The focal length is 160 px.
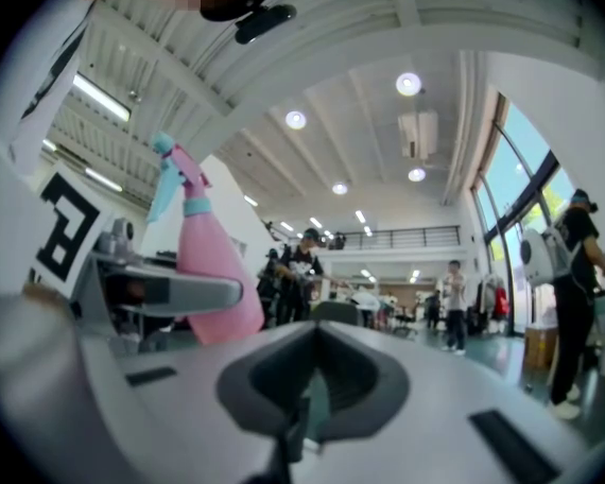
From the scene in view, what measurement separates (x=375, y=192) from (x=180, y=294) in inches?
280.20

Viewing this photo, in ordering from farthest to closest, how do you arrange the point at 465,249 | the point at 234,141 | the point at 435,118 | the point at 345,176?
the point at 345,176
the point at 234,141
the point at 465,249
the point at 435,118

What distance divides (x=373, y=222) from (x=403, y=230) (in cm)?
137.0

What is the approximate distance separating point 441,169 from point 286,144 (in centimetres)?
579.9

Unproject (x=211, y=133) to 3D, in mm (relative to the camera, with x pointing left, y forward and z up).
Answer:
(1131, 1618, 1322)

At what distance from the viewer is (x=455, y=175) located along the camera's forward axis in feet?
11.195

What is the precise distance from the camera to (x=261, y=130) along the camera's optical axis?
5.141m

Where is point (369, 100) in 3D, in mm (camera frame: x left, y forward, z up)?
(-1770, 3324, 3967)

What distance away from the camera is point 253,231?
4498 millimetres

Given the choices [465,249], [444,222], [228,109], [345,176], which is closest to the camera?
[228,109]

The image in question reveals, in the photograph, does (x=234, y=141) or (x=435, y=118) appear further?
(x=234, y=141)

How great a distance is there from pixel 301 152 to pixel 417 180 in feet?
15.622

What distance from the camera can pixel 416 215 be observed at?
16.588ft

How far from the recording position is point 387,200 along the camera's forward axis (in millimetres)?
5776

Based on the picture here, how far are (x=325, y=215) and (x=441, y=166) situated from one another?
4.918 m

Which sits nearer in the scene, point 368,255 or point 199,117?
point 199,117

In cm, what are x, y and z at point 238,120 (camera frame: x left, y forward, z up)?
(69.1, 139.0, 126.0)

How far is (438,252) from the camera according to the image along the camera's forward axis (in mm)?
4217

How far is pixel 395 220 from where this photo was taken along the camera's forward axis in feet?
17.941

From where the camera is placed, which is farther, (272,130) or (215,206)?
(272,130)

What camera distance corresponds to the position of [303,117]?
3.511 m

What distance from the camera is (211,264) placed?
14.0cm

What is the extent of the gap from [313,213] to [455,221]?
5952 millimetres
